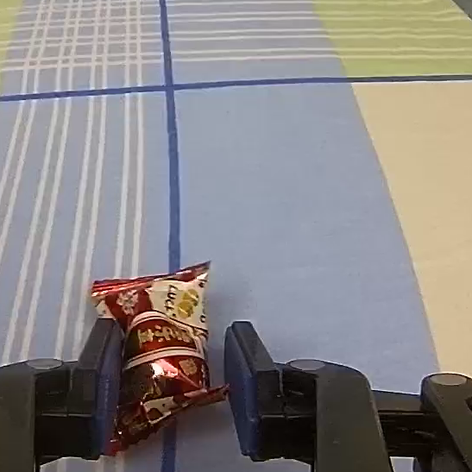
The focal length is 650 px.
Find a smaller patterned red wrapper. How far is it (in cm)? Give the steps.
Pixel: (162, 319)
Edge pixels: (147, 277), (166, 422)
Size in the image = sqrt((166 - 147)^2 + (422 - 277)^2) = 146 px
Real size: about 3.6 cm
Distance from the camera = focal length * real size / size in the image = 650 * 3.6 / 146 = 16.0 cm
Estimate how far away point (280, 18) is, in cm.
30.6
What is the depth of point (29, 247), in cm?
20.5
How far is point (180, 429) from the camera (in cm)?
15.5
